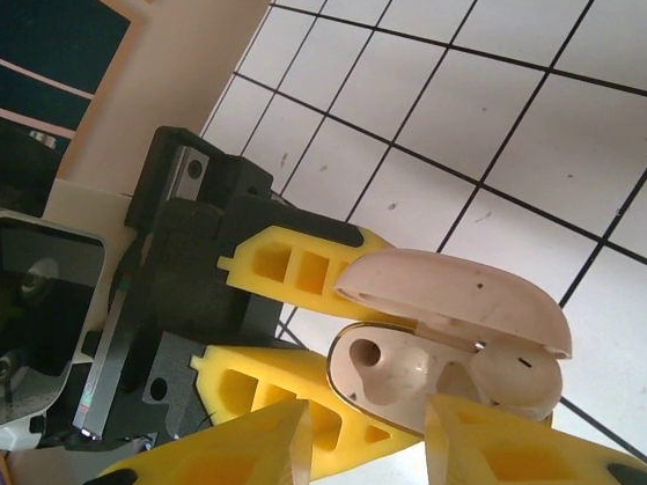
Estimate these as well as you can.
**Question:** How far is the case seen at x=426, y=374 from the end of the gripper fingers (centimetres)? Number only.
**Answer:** 2.1

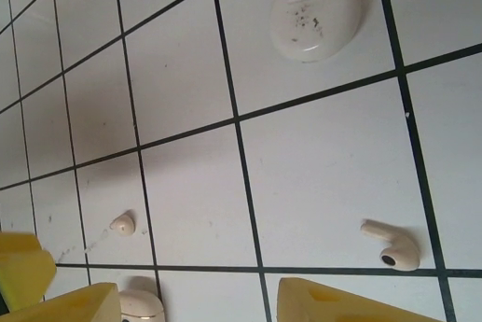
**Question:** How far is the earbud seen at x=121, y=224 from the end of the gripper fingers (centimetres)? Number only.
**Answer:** 23.4

